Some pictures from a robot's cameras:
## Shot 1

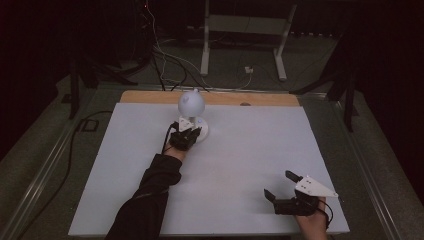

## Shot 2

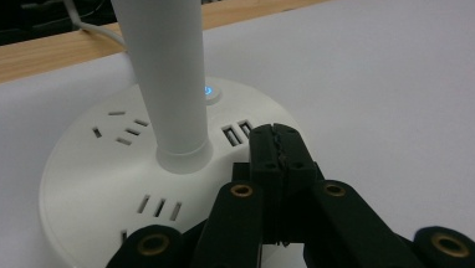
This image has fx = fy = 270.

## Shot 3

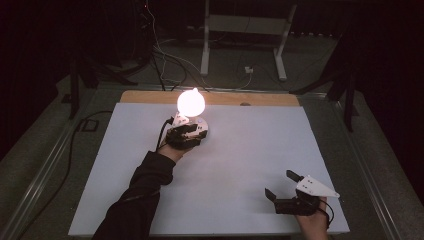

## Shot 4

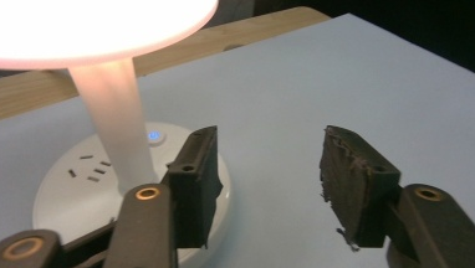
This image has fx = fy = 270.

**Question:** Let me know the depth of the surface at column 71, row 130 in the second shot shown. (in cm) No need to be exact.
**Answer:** About 13 centimeters.

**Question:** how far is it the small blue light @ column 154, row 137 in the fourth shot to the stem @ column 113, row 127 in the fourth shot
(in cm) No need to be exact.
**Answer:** My estimate is 7 centimeters.

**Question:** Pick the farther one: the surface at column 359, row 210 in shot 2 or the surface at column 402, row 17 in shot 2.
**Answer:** The surface at column 402, row 17 in shot 2 is the more distant one.

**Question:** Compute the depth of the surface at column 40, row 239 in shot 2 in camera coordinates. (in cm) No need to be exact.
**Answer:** The depth is 12 centimeters.

